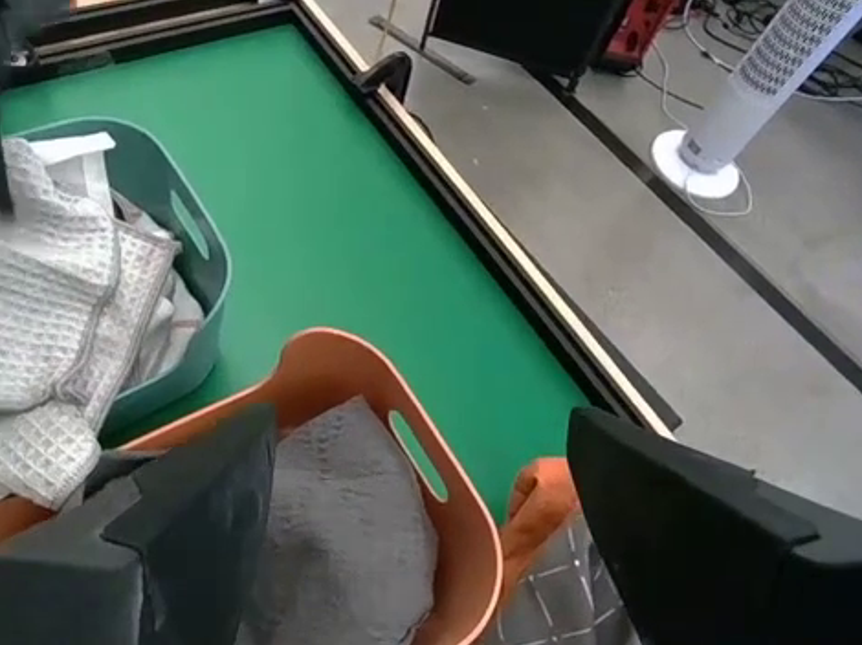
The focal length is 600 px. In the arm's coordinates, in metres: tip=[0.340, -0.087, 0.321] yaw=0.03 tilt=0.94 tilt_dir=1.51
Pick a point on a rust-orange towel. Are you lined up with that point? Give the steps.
Rust-orange towel: pixel (543, 502)
Going straight down, the gripper lands at: (340, 600)
Error right in the picture ≈ 0.132 m
Error up in the picture ≈ 0.067 m
Picture right, in the arm's axes = (cos(yaw), sin(yaw)) = (cos(0.03), sin(0.03)) = (1.000, 0.030)
Picture up, in the arm's axes = (-sin(yaw), cos(yaw)) = (-0.030, 1.000)
Move = error right * picture right + error up * picture up = 0.132 * (1.000, 0.030) + 0.067 * (-0.030, 1.000) = (0.130, 0.071) m
Goal = tip + move = (0.340, -0.087) + (0.130, 0.071) = (0.470, -0.016) m
Distance to move = sqrt(0.130^2 + 0.071^2) = 0.148 m
Lined up (within 0.02 m)? 0.148 >= 0.02, so no
